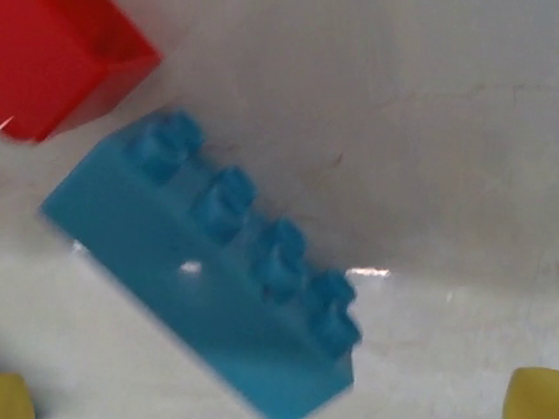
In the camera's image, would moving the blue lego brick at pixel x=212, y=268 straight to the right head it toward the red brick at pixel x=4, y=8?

no

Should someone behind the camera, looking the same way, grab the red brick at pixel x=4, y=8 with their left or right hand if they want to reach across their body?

right

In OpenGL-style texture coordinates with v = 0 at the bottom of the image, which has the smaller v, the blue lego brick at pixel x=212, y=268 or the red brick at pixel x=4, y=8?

the blue lego brick

